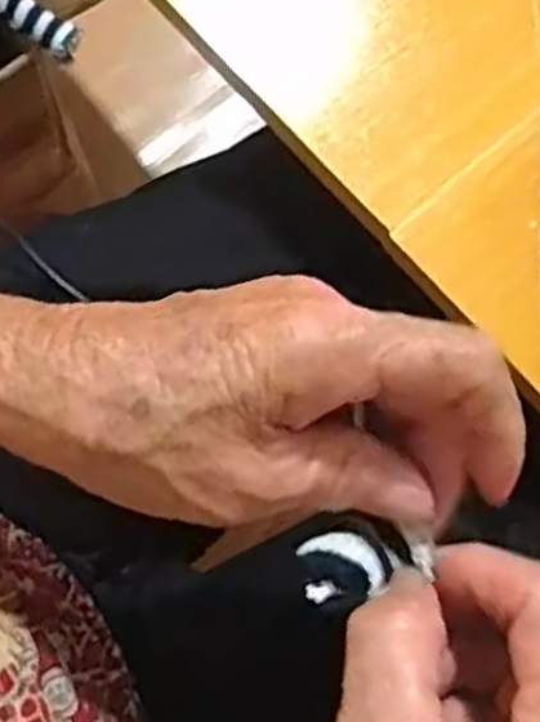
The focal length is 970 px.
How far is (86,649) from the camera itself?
0.331 meters

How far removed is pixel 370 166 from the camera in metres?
0.339

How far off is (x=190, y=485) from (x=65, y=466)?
34 millimetres

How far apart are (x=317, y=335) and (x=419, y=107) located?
0.139 m

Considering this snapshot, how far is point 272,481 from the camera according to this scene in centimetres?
25.2

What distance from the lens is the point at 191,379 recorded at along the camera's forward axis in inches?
9.61

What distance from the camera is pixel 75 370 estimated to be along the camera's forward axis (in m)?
0.247

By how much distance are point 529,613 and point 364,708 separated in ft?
0.153

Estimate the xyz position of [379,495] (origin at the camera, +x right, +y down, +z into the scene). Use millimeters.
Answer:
(30, 36, 271)

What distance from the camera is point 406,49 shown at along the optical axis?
0.349 metres

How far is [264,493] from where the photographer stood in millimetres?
251

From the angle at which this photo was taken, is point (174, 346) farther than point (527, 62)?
No

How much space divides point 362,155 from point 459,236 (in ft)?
0.147

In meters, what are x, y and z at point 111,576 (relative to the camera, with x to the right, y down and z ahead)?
(-0.066, 0.088, 0.409)

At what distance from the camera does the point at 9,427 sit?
25.2 cm

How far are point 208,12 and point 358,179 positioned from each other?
0.288 ft

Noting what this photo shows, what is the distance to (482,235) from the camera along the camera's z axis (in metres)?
0.334

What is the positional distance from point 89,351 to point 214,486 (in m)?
0.047

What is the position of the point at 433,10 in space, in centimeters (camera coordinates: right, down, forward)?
(6.1, -13.2, 35.3)
